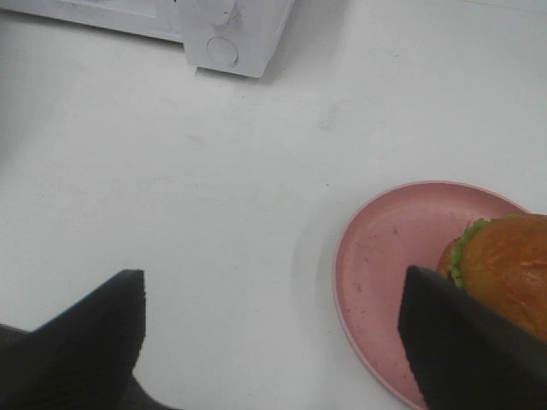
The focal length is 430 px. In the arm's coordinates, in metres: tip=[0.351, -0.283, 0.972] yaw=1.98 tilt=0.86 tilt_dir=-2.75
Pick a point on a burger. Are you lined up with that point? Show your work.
Burger: at (508, 269)
Spot straight below the gripper: (260, 377)
Gap right in the picture ≈ 0.163 m
Gap up in the picture ≈ 0.058 m
Picture right, in the arm's axes = (cos(yaw), sin(yaw)) = (cos(1.98), sin(1.98)) = (-0.398, 0.917)
Picture up, in the arm's axes = (-sin(yaw), cos(yaw)) = (-0.917, -0.398)
Move = gap right × picture right + gap up × picture up = 0.163 × (-0.398, 0.917) + 0.058 × (-0.917, -0.398) = (-0.118, 0.126) m
Goal = tip + move = (0.351, -0.283) + (-0.118, 0.126) = (0.233, -0.157) m
Distance to move = √((-0.118)² + 0.126²) = 0.173 m
Lined up (within 0.02 m)? 0.173 ≥ 0.02, so no
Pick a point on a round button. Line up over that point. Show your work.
Round button: at (223, 51)
Spot straight below the gripper: (260, 377)
Gap right in the picture ≈ -0.043 m
Gap up in the picture ≈ 0.331 m
Picture right, in the arm's axes = (cos(yaw), sin(yaw)) = (cos(1.98), sin(1.98)) = (-0.398, 0.917)
Picture up, in the arm's axes = (-sin(yaw), cos(yaw)) = (-0.917, -0.398)
Move = gap right × picture right + gap up × picture up = -0.043 × (-0.398, 0.917) + 0.331 × (-0.917, -0.398) = (-0.286, -0.171) m
Goal = tip + move = (0.351, -0.283) + (-0.286, -0.171) = (0.065, -0.454) m
Distance to move = √((-0.286)² + (-0.171)²) = 0.333 m
Already lined up (within 0.02 m)? 0.333 ≥ 0.02, so no
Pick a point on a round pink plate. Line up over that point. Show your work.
Round pink plate: at (385, 257)
Spot straight below the gripper: (260, 377)
Gap right in the picture ≈ 0.111 m
Gap up in the picture ≈ 0.097 m
Picture right, in the arm's axes = (cos(yaw), sin(yaw)) = (cos(1.98), sin(1.98)) = (-0.398, 0.917)
Picture up, in the arm's axes = (-sin(yaw), cos(yaw)) = (-0.917, -0.398)
Move = gap right × picture right + gap up × picture up = 0.111 × (-0.398, 0.917) + 0.097 × (-0.917, -0.398) = (-0.133, 0.063) m
Goal = tip + move = (0.351, -0.283) + (-0.133, 0.063) = (0.218, -0.220) m
Distance to move = √((-0.133)² + 0.063²) = 0.147 m
Already lined up (within 0.02 m)? 0.147 ≥ 0.02, so no
